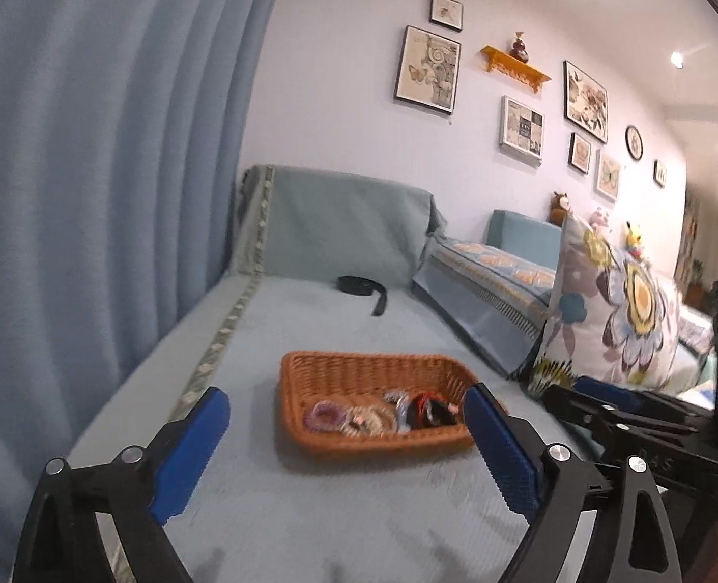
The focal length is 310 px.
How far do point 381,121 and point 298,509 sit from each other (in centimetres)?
146.2

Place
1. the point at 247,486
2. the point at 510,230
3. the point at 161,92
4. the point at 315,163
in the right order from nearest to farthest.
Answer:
the point at 247,486 → the point at 161,92 → the point at 315,163 → the point at 510,230

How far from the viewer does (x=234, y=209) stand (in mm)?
1209

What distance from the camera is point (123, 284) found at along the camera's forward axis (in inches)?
19.91

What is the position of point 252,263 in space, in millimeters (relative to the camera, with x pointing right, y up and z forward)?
(-413, 110, 1162)

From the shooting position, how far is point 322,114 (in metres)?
1.25

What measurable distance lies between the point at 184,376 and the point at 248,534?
307mm

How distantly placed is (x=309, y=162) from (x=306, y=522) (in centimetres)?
133.5

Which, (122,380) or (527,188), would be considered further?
(527,188)

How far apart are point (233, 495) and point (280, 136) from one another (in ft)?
4.46

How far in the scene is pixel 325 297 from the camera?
100.8 centimetres

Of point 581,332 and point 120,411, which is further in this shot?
point 581,332

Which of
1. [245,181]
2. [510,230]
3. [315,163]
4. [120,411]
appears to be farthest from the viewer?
[510,230]

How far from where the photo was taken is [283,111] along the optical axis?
1.22m

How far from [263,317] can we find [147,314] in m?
0.29

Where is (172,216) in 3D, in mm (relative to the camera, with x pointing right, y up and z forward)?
(-449, 187, 648)

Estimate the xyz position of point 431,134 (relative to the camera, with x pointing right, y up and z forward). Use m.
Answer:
(0.353, 0.759, 1.351)

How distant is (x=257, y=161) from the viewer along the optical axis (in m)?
1.26

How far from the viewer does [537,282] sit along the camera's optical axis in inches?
28.23

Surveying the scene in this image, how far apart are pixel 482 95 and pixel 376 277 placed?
44.94 inches

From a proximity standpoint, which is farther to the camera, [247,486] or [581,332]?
[581,332]

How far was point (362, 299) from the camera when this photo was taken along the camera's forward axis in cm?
104.0

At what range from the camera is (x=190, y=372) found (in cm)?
45.4
